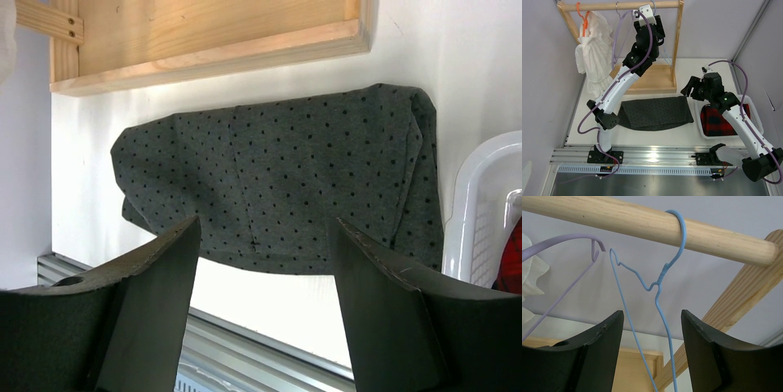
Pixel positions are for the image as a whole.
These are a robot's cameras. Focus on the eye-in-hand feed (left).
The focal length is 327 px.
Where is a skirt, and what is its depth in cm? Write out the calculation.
Pixel: (277, 180)
Endpoints: (272, 102), (281, 273)
Apparent span = sqrt((281 - 272)^2 + (273 - 102)^2) = 171 px
Actual span: about 21.4 cm
Depth = focal length * actual span / apparent span = 327 * 21.4 / 171 = 40.9 cm
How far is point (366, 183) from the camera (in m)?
0.34
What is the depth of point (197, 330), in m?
0.51
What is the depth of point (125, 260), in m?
0.09
